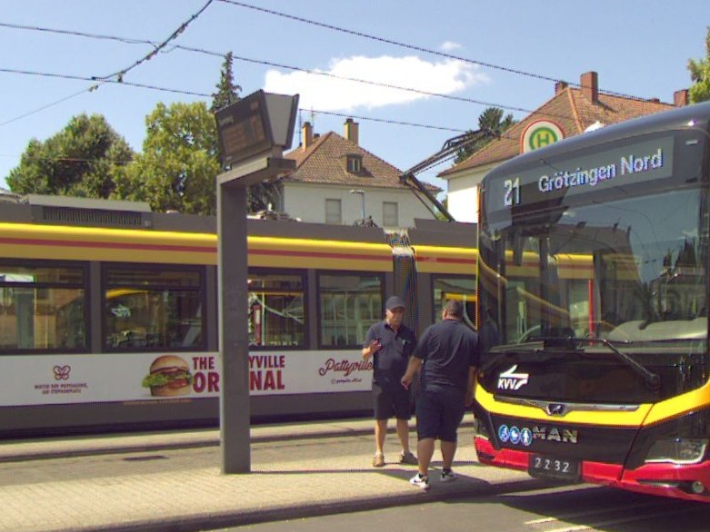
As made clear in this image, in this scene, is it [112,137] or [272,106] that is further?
[112,137]

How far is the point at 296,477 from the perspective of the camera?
8.08 m

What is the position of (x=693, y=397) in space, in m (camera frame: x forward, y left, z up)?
(6.14, -2.28, -0.86)

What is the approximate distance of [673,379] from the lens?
618 centimetres

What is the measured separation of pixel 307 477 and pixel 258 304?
888 cm

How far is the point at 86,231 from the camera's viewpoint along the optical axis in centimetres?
1259

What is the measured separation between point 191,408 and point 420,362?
610 cm

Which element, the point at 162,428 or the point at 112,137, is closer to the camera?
the point at 162,428

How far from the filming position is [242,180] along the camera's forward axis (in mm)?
8712

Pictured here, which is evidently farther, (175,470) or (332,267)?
(332,267)

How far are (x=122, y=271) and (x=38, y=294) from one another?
1.49 m

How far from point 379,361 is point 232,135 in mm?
2643

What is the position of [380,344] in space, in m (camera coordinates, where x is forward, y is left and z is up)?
(9.21, -0.25, -0.78)

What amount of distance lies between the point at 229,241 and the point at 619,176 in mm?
3769

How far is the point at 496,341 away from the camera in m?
7.96

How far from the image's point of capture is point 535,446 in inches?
281

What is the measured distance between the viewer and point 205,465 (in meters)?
8.72

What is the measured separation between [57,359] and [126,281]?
1.48m

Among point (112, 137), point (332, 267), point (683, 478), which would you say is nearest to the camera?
point (683, 478)

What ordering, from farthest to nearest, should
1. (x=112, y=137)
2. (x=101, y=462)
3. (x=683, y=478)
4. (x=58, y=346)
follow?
(x=112, y=137)
(x=58, y=346)
(x=101, y=462)
(x=683, y=478)

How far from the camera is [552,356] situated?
7.09 metres

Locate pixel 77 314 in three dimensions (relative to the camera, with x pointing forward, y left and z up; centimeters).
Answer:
(1234, 389, -65)

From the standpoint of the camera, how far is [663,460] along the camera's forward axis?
6211 mm
